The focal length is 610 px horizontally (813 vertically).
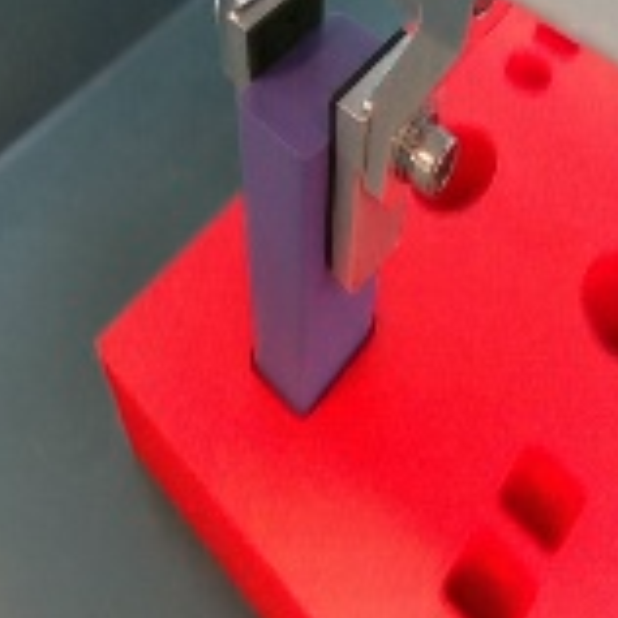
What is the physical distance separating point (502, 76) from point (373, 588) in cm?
16.0

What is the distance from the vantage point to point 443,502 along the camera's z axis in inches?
6.29

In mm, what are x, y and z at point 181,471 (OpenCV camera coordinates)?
(-36, 35, 172)

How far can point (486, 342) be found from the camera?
0.183 m

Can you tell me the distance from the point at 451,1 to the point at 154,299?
0.121 metres

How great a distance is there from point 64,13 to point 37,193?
0.226 ft

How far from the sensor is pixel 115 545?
0.202 meters

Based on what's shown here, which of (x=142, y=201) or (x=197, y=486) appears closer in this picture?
(x=197, y=486)

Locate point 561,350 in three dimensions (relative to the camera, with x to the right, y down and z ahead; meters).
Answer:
(0.074, 0.009, 0.182)

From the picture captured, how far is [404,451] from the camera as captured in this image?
166 mm

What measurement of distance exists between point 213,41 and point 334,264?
0.701 feet

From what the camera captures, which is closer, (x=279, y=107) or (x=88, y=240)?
(x=279, y=107)

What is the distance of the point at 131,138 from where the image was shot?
29.2 cm

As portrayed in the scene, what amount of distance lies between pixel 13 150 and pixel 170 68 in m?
0.084

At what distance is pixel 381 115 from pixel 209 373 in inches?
3.34

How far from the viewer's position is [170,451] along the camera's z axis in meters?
0.172

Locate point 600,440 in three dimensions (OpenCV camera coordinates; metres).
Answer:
(0.080, 0.027, 0.169)

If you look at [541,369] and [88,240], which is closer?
[541,369]

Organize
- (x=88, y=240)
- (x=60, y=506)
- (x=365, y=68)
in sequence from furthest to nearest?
1. (x=88, y=240)
2. (x=60, y=506)
3. (x=365, y=68)

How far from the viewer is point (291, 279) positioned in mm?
148

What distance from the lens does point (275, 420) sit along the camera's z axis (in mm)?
170

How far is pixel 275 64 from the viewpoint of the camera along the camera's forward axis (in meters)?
0.134

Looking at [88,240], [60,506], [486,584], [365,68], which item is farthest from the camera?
[88,240]
